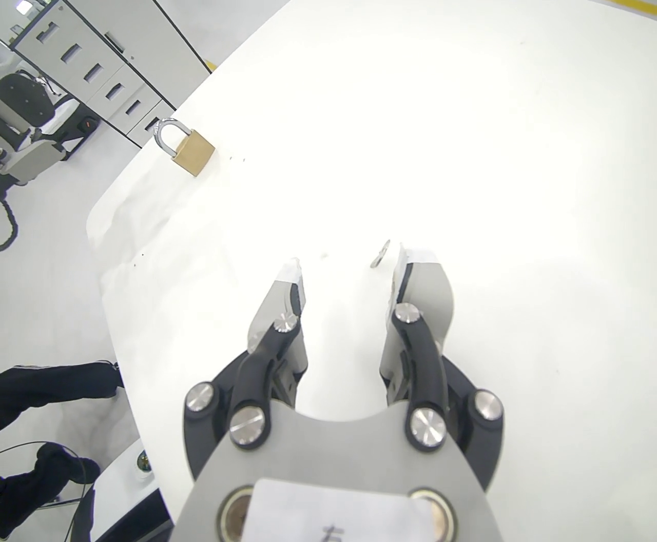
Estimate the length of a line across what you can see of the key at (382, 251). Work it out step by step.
Actual size ~ 2.4 cm
Edge pixels: (372, 268), (390, 240)
Apparent size = sqrt((390 - 372)**2 + (268 - 240)**2) = 33 px
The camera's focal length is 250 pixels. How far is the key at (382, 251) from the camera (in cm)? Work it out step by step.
Depth = focal length * actual size / apparent size = 250 * 2.4 / 33 = 18.2 cm
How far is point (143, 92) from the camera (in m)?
1.58
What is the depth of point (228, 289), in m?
0.22
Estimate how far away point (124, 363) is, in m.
0.25
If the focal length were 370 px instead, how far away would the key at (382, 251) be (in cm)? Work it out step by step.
Depth = focal length * actual size / apparent size = 370 * 2.4 / 33 = 26.9 cm
